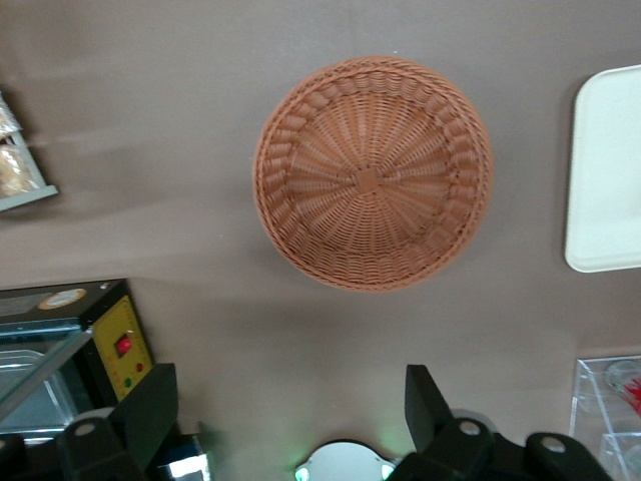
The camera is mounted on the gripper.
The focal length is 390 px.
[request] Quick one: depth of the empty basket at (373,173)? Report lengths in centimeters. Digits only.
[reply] 51.5
